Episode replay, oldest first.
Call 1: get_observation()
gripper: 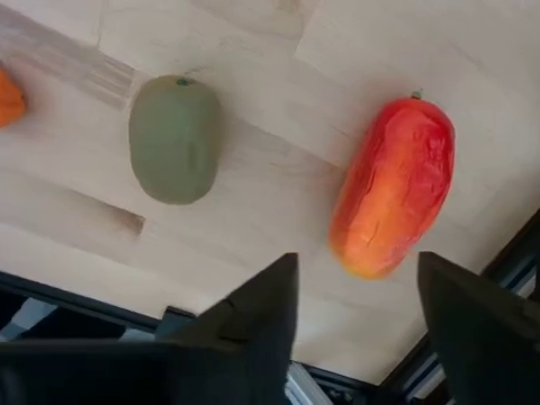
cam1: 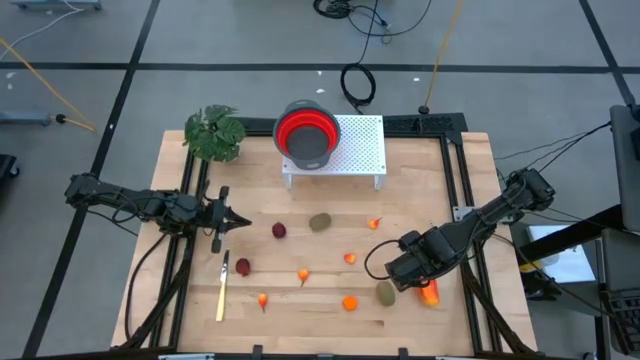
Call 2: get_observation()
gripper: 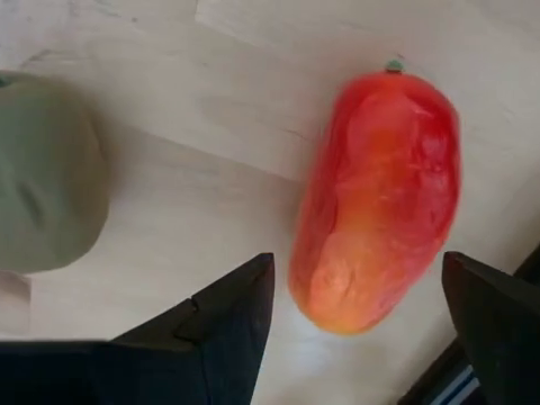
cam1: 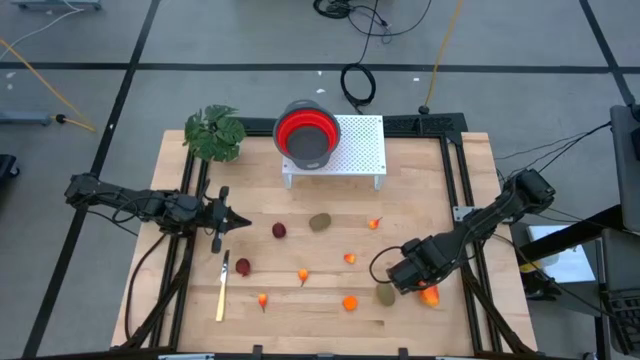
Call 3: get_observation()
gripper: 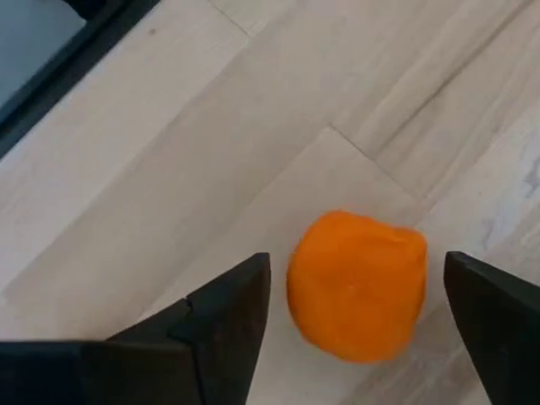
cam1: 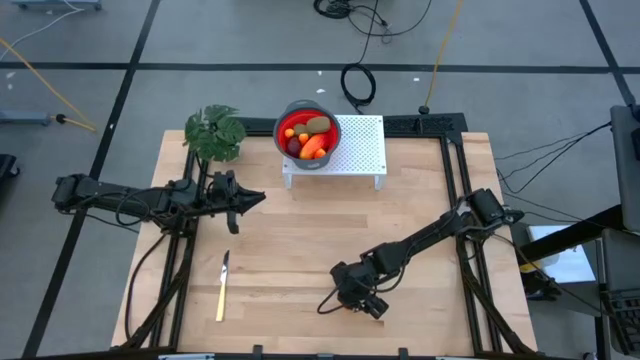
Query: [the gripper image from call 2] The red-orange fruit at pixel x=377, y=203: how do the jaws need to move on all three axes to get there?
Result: 8 mm to the right; 14 mm up; 15 mm forward
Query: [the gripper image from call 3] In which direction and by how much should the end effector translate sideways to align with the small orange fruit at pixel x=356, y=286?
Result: 2 mm to the left
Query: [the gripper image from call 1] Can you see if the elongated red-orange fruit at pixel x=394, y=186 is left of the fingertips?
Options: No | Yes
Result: No
